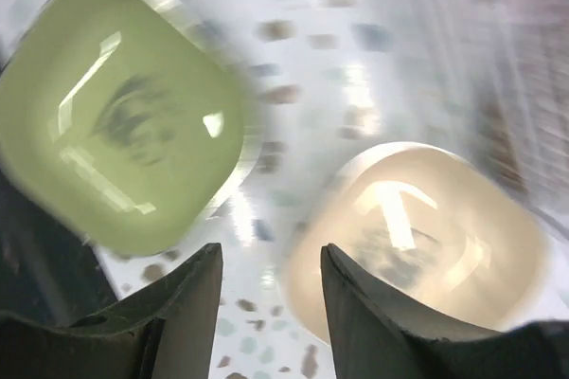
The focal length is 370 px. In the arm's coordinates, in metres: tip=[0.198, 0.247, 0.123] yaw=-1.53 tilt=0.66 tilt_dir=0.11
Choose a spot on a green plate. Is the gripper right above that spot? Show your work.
Green plate: pixel (119, 122)
Spot straight below the gripper: (280, 197)
Offset right in the picture ≈ -0.110 m
Offset up in the picture ≈ 0.051 m
Picture right, in the arm's axes = (cos(yaw), sin(yaw)) = (cos(-1.53), sin(-1.53)) = (0.041, -0.999)
Picture up, in the arm's axes = (-sin(yaw), cos(yaw)) = (0.999, 0.041)
Move = offset right × picture right + offset up × picture up = -0.110 × (0.041, -0.999) + 0.051 × (0.999, 0.041) = (0.046, 0.112) m
New position = tip + move = (0.198, 0.247) + (0.046, 0.112) = (0.244, 0.359) m
Distance to move = √(0.046² + 0.112²) = 0.121 m
Lined up (within 0.02 m)? 0.121 ≥ 0.02, so no
